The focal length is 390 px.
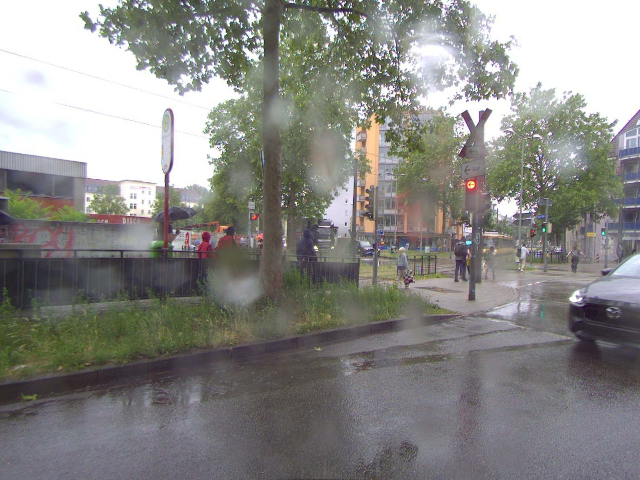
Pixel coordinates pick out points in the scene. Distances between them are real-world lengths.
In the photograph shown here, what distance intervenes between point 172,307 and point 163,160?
8.71 ft

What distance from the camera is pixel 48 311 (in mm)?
5953

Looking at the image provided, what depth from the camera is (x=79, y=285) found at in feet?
21.0

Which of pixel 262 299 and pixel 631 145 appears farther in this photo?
pixel 631 145

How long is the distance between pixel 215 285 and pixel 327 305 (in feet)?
6.73

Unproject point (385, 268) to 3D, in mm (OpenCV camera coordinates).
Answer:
(3392, 1407, 20439)

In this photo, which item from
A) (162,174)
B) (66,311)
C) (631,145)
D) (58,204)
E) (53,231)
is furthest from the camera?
(631,145)

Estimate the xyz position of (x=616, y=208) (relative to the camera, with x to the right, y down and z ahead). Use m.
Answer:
(31.81, -3.29, 42.22)

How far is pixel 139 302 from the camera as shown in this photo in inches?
272

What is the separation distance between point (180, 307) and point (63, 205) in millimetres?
12970

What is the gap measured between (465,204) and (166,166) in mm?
7587

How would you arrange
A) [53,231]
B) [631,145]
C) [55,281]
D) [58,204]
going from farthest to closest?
1. [631,145]
2. [58,204]
3. [53,231]
4. [55,281]

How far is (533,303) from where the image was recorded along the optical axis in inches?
1411

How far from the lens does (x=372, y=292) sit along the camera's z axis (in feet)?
29.2

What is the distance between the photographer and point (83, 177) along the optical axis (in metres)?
21.0

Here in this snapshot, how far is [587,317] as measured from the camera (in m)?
5.95

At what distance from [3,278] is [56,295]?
28.1 inches

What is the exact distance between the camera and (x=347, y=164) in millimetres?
31174

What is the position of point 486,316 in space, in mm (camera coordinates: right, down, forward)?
(3294, 1461, 7794)

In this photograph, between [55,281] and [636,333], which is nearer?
[636,333]

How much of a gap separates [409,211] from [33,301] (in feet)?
211

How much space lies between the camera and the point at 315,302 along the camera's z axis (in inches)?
289

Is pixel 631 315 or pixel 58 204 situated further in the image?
pixel 58 204
